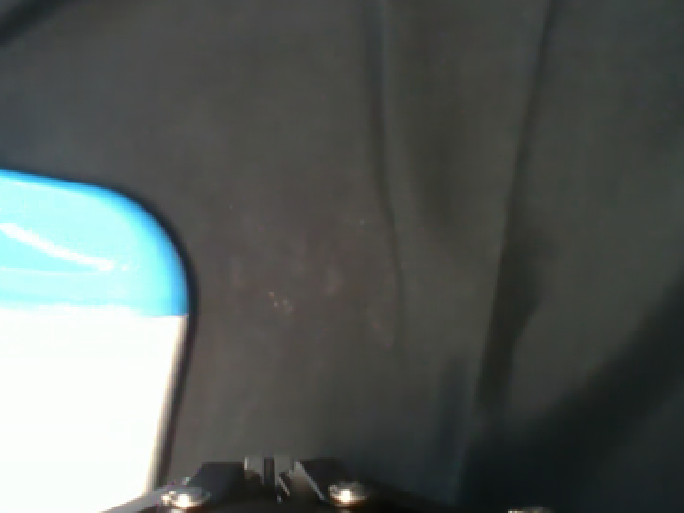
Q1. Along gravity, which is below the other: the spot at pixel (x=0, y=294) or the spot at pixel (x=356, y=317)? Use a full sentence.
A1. The one that's lower is the spot at pixel (x=356, y=317).

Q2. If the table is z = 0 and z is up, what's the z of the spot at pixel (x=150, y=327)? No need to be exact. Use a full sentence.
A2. The spot at pixel (x=150, y=327) is 2 centimeters above the table.

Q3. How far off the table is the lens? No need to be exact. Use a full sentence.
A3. The lens's height over the table is 31 centimeters.

